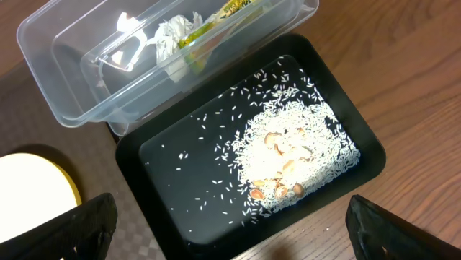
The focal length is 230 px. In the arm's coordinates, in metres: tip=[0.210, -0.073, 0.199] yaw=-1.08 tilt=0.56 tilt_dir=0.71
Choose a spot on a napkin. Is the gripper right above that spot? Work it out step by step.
Napkin: at (171, 32)
Going straight down, the gripper lands at: (250, 175)
Error right in the picture ≈ -0.097 m
Error up in the picture ≈ 0.179 m
Picture right, in the arm's axes = (cos(yaw), sin(yaw)) = (cos(-1.08), sin(-1.08)) = (0.471, -0.882)
Picture up, in the arm's axes = (-sin(yaw), cos(yaw)) = (0.882, 0.471)
Move = error right × picture right + error up × picture up = -0.097 × (0.471, -0.882) + 0.179 × (0.882, 0.471) = (0.112, 0.170) m
Target = tip + move = (0.210, -0.073) + (0.112, 0.170) = (0.322, 0.097) m
Length of the move = √(0.112² + 0.170²) = 0.204 m
Lined up (within 0.02 m)? 0.204 ≥ 0.02, so no
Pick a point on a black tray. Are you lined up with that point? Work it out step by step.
Black tray: at (180, 180)
Going straight down, the gripper lands at: (250, 175)
Error right in the picture ≈ -0.093 m
Error up in the picture ≈ -0.008 m
Picture right, in the arm's axes = (cos(yaw), sin(yaw)) = (cos(-1.08), sin(-1.08)) = (0.471, -0.882)
Picture up, in the arm's axes = (-sin(yaw), cos(yaw)) = (0.882, 0.471)
Move = error right × picture right + error up × picture up = -0.093 × (0.471, -0.882) + (-0.008) × (0.882, 0.471) = (-0.051, 0.078) m
Target = tip + move = (0.210, -0.073) + (-0.051, 0.078) = (0.159, 0.005) m
Length of the move = √((-0.051)² + 0.078²) = 0.093 m
Lined up (within 0.02 m)? 0.093 ≥ 0.02, so no
